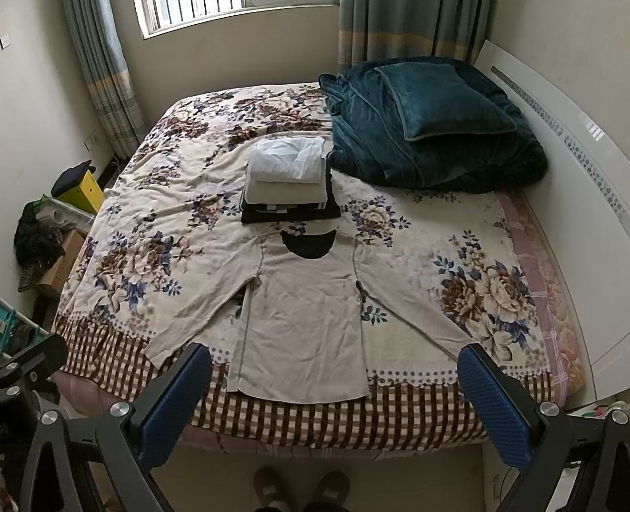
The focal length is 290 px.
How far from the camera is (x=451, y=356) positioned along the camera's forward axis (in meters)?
0.556

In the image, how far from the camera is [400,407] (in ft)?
1.663

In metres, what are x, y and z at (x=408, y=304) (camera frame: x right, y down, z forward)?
(0.209, 0.109, 0.627)

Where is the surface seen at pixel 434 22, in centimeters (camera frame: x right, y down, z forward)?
(64.4, -132.9, 116.0)

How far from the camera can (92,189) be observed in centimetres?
134.4

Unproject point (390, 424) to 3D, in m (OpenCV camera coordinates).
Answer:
(0.142, 0.327, 0.489)

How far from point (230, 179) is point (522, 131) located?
99.3cm

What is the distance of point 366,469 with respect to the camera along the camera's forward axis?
37.18 inches

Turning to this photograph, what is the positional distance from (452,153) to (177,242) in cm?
83.9

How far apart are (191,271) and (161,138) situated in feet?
2.544

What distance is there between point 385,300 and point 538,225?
69.5cm

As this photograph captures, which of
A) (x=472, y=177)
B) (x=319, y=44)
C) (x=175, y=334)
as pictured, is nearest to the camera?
(x=175, y=334)

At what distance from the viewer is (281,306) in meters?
0.632

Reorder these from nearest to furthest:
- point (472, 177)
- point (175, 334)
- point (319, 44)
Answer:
point (175, 334) → point (472, 177) → point (319, 44)

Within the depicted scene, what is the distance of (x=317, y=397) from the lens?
522 mm

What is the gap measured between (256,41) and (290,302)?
176.5 centimetres

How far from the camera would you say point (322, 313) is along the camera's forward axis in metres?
0.625

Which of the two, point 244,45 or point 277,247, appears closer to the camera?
point 277,247

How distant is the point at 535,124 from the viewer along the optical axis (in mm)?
833

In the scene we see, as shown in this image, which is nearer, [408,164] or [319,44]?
[408,164]

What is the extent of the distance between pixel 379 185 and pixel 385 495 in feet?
3.899

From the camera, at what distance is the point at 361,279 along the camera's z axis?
669mm
